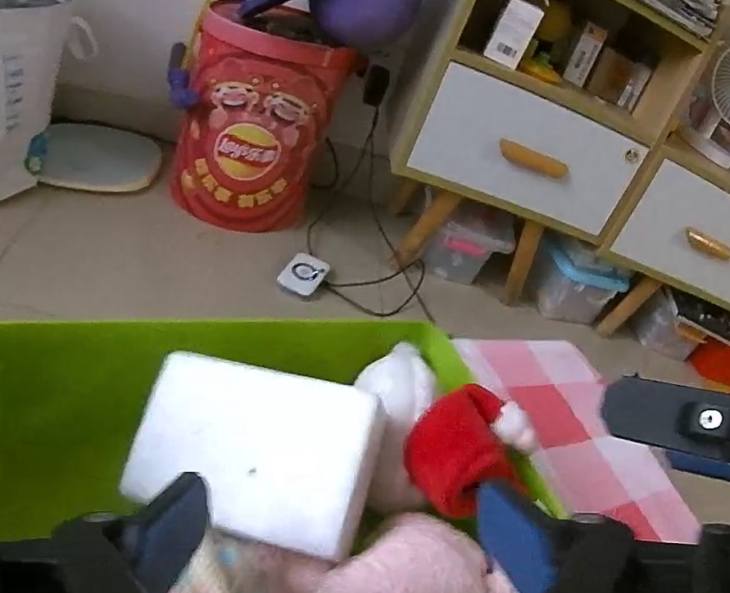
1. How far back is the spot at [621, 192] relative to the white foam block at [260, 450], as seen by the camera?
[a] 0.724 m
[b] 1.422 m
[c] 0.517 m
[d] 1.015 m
a
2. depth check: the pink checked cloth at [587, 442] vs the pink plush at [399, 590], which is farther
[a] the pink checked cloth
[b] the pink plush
a
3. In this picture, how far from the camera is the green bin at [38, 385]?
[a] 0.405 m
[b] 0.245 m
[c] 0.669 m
b
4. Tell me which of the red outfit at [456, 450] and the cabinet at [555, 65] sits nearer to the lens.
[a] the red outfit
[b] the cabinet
a
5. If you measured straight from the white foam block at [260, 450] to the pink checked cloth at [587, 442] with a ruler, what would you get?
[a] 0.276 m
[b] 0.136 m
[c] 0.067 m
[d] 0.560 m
a
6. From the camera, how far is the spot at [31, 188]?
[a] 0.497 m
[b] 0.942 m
b
